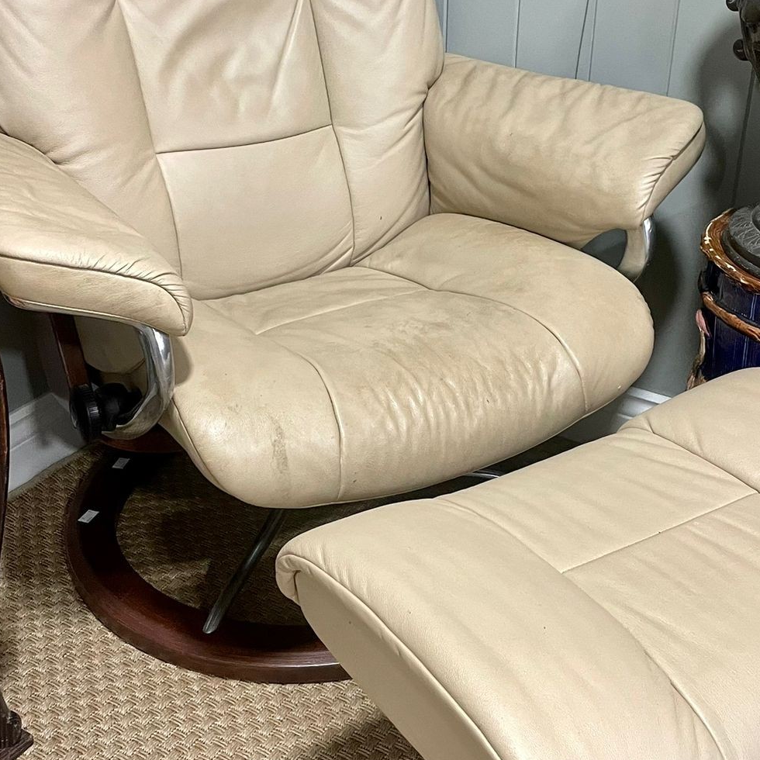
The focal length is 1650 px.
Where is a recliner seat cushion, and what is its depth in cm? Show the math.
Pixel: (404, 363)
Endpoints: (171, 425), (642, 301)
Size in the image = √((642 - 171)² + (425 - 301)²) = 487 px
Actual size ≈ 51.8 cm
Depth = focal length × actual size / size in the image = 1650 × 51.8 / 487 = 175.5 cm
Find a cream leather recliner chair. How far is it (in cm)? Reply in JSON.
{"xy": [267, 108], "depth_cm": 198.6}
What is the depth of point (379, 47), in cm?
204.1
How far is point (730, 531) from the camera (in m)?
1.469
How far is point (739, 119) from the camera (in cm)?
204.3
